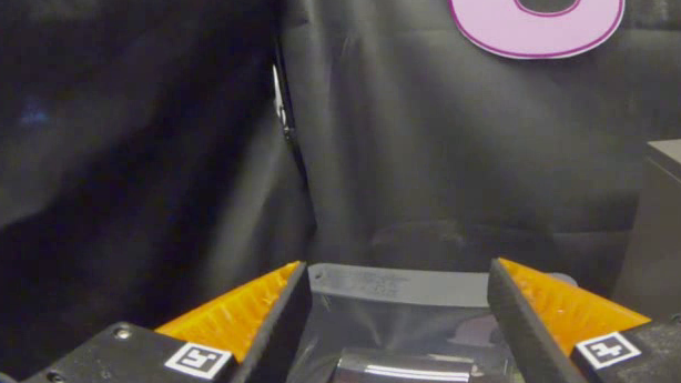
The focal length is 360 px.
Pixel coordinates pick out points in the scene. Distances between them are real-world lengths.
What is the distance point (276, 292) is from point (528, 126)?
395mm

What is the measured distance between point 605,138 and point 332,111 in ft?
1.250

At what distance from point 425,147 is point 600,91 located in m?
0.250

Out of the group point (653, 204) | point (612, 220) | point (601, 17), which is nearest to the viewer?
point (653, 204)

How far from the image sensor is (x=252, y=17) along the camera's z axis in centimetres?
44.2

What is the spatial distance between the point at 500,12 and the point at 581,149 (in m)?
0.226

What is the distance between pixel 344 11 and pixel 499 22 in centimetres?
21.4

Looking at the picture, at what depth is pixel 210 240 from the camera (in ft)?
1.564

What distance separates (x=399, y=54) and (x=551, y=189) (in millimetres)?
292

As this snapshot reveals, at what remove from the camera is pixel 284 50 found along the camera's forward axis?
1.638ft

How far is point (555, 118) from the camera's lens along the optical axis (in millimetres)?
384

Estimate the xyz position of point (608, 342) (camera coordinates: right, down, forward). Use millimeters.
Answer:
(65, 51, 69)

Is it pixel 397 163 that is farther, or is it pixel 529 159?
pixel 397 163

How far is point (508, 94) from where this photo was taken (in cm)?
40.0

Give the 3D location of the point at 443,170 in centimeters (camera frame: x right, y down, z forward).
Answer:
(14.1, -3.1, 48.9)

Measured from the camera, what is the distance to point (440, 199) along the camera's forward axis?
511 millimetres

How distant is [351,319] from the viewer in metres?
0.433

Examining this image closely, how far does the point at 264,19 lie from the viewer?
0.461m

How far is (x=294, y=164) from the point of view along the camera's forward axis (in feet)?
1.867

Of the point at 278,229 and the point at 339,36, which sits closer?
the point at 339,36

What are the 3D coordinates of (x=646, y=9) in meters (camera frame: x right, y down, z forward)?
(0.362, -0.233, 0.265)

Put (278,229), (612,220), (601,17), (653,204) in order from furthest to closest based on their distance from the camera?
1. (278,229)
2. (612,220)
3. (601,17)
4. (653,204)

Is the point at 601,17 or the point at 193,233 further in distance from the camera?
the point at 193,233
